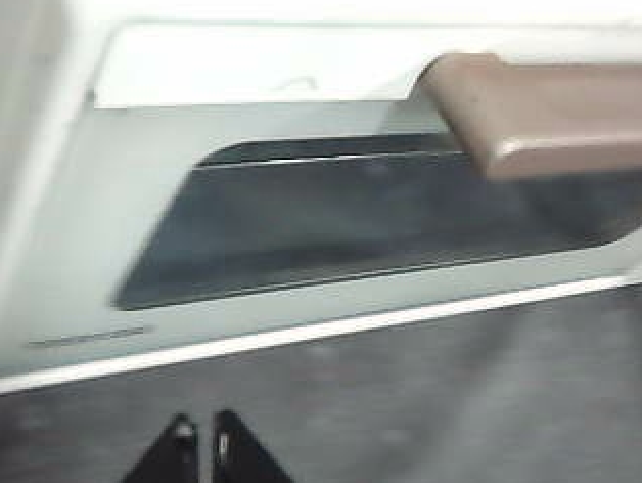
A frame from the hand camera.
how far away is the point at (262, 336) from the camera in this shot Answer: 33.9 centimetres
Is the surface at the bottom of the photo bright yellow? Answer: No, it's dark grey.
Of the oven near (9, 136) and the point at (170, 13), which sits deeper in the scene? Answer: The oven near (9, 136)
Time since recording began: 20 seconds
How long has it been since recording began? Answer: 20 seconds.
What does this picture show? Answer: A close, slightly blurry view of a pale appliance that looks like a small oven, with a dark window and a brownish handle, above a grey surface.
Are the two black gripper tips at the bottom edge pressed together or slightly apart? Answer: Slightly apart.
